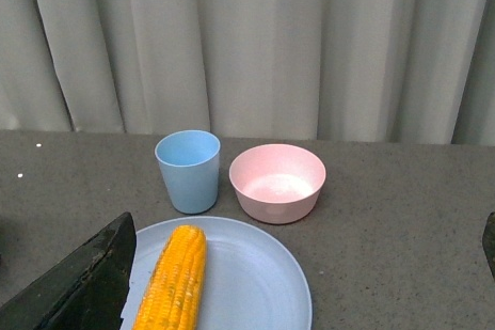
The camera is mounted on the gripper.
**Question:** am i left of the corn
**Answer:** No

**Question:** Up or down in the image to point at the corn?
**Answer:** down

